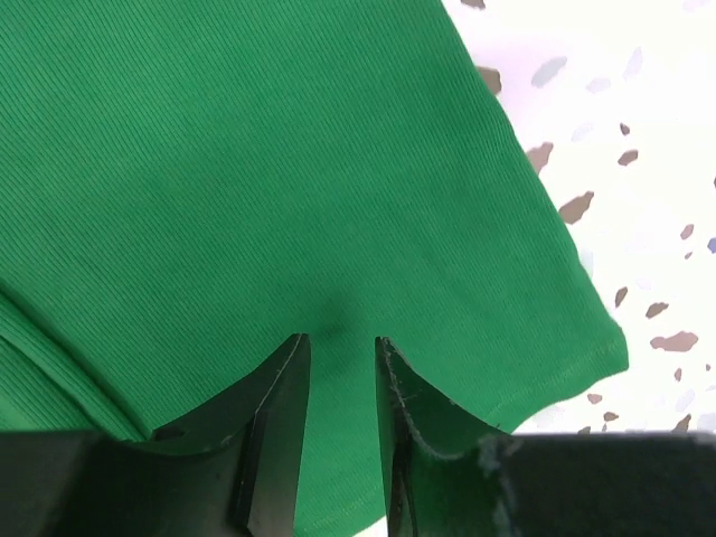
> Who's farther from the camera here, point x=189, y=243 or point x=477, y=241? Tell me briefly.
Probably point x=477, y=241.
> Tell me the distance from the viewpoint to point x=515, y=217. Tell me briefly.
17.6 cm, roughly.
> Point x=205, y=307 is how far from the camera? Answer in a sentence.
It's roughly 15.5 cm from the lens.
> Give me the range from the camera to point x=616, y=62. Tell me briefly.
About 17.2 cm from the camera.
> What distance separates point x=410, y=198 from the camera? Tell me briefly.
Close to 16.2 cm.
> What depth would a depth sensor at the camera report for point x=354, y=283? Tell me briefly.
16.6 cm from the camera.
